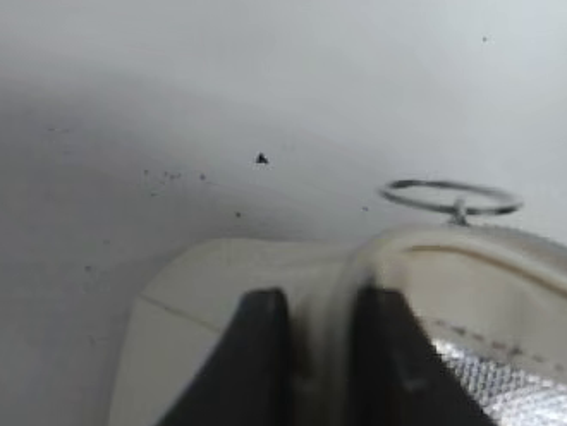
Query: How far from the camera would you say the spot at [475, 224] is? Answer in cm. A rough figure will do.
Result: 29
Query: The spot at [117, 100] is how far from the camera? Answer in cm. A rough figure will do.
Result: 26
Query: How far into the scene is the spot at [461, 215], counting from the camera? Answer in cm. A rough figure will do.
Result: 28
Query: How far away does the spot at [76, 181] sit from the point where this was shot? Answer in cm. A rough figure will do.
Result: 26
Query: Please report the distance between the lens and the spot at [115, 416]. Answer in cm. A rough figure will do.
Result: 25
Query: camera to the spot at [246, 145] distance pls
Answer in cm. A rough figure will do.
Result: 27
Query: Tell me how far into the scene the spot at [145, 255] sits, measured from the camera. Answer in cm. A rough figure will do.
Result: 26
